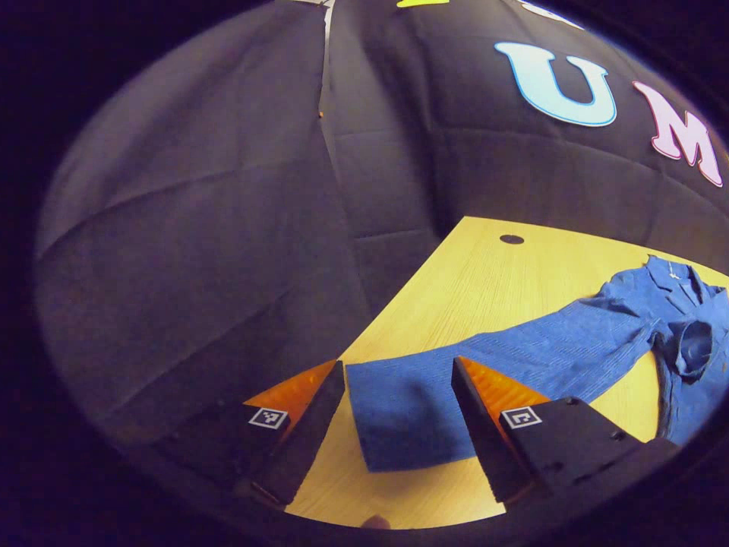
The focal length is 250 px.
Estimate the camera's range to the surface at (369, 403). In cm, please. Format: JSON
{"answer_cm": 17.8}

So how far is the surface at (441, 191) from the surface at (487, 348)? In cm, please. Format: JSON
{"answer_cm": 59.0}

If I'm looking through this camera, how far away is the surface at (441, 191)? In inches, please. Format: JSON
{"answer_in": 26.0}

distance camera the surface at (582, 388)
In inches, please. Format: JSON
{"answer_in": 4.9}

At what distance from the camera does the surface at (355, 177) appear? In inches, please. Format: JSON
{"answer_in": 26.2}

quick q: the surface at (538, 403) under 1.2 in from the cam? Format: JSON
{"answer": false}

